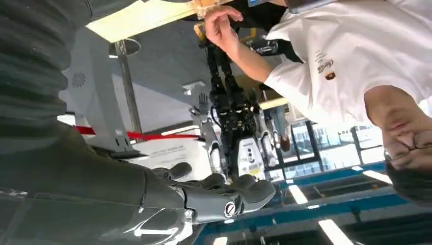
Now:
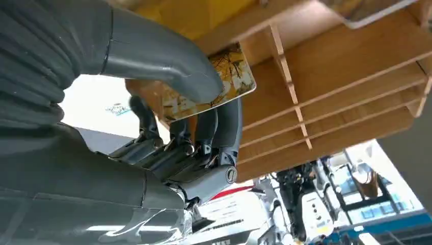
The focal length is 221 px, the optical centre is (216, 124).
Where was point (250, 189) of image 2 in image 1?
[197, 138]
